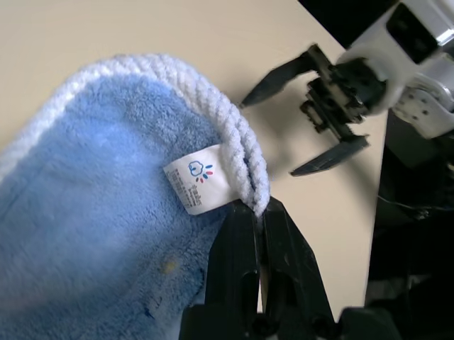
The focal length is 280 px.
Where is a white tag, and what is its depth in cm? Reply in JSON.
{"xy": [197, 177], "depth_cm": 12.1}
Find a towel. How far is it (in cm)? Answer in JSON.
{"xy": [104, 251], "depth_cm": 13.0}
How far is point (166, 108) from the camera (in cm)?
12.8
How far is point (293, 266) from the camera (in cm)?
8.0
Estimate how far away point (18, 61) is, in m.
0.20
